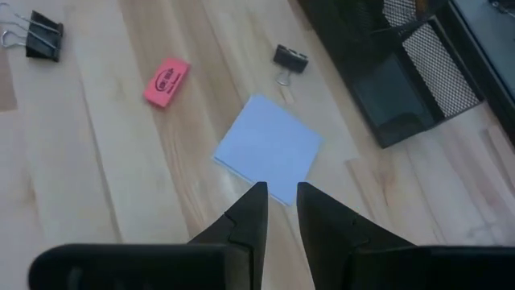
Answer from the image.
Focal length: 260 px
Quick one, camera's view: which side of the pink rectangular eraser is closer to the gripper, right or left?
right

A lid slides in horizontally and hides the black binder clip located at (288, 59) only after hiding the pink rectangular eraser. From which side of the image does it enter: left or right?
left

